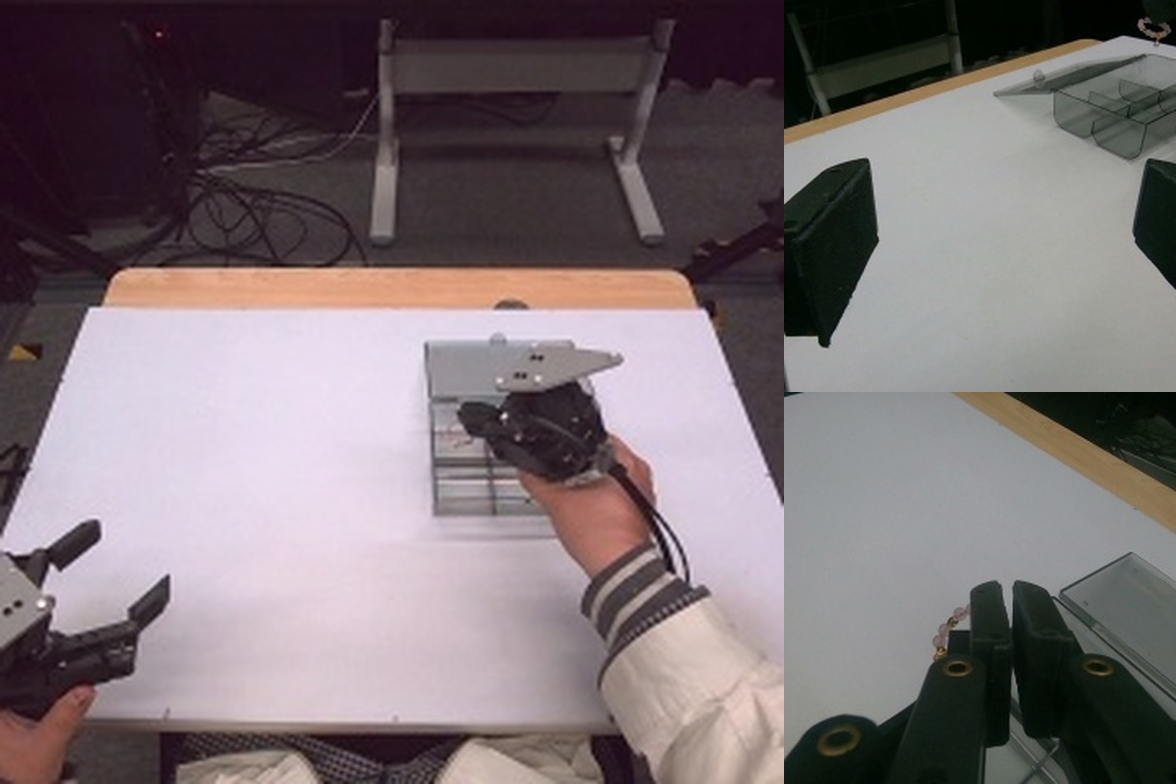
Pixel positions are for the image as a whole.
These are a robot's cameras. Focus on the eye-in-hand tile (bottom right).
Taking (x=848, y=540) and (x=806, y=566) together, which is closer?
(x=806, y=566)

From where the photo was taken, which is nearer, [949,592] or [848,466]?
[949,592]

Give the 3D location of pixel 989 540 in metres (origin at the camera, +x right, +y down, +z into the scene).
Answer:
(0.008, -0.043, 0.318)

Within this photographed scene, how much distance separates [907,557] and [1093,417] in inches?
69.74

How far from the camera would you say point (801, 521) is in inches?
12.20

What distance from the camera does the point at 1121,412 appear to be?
1.805 metres

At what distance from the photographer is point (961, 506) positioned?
34.2cm

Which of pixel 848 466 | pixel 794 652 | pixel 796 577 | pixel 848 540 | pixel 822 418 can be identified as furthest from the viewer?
pixel 822 418

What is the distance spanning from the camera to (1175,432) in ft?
5.995

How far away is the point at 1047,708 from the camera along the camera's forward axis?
70 mm

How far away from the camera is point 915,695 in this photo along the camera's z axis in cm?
22.5

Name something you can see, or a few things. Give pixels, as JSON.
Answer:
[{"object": "bead string", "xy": [946, 628]}]

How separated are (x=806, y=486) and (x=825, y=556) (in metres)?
0.101

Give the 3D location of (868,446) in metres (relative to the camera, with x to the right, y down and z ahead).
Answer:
(-0.126, -0.158, 0.392)

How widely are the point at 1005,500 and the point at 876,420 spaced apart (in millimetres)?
208

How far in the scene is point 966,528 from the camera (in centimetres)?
32.5

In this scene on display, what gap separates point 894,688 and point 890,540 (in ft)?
0.445

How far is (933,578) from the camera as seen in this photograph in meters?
0.284
